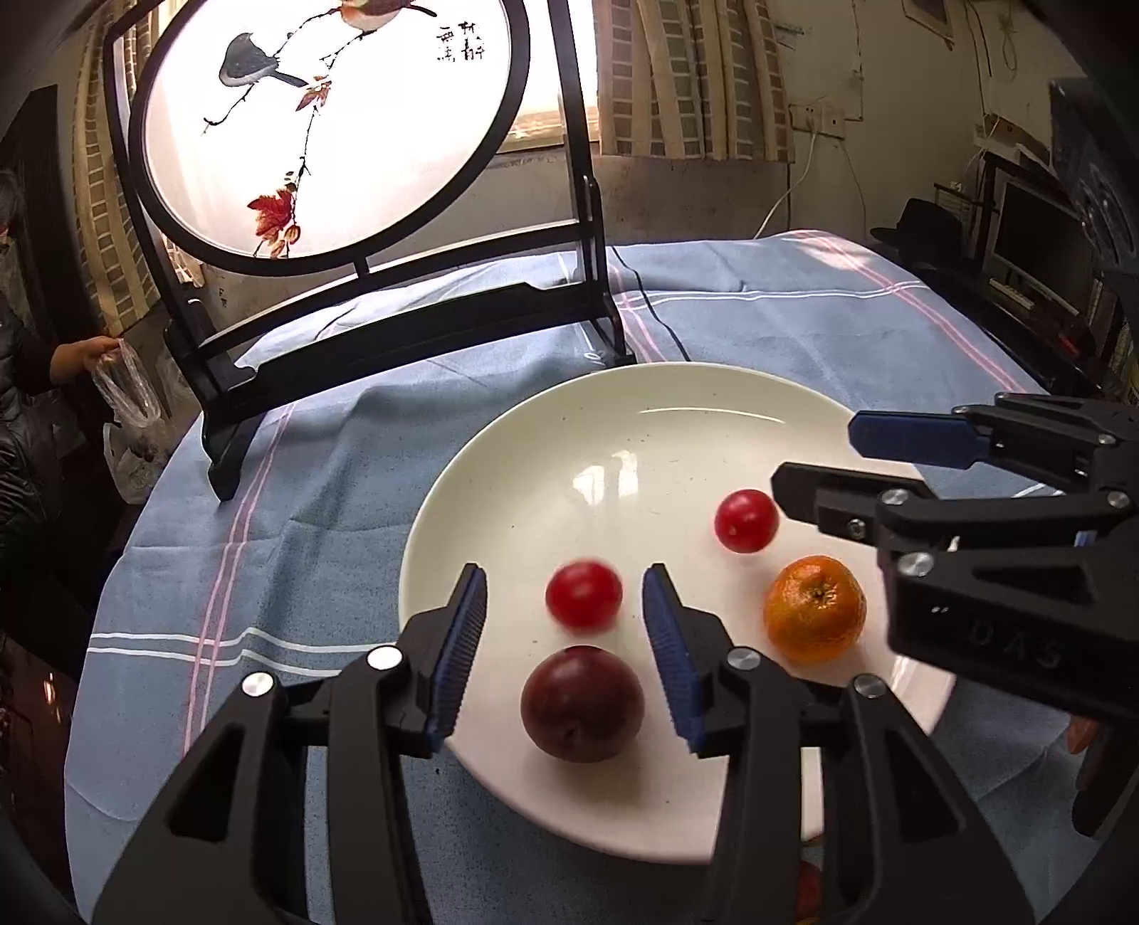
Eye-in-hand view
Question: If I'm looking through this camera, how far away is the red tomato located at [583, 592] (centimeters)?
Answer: It's roughly 16.5 centimeters from the lens.

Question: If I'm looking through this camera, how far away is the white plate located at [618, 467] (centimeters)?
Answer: It's roughly 24.2 centimeters from the lens.

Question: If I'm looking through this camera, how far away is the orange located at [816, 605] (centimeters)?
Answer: It's roughly 13.5 centimeters from the lens.

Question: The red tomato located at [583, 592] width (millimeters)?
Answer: Looks like 31 millimeters.

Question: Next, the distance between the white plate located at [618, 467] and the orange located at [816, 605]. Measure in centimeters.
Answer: It's about 13.4 centimeters.

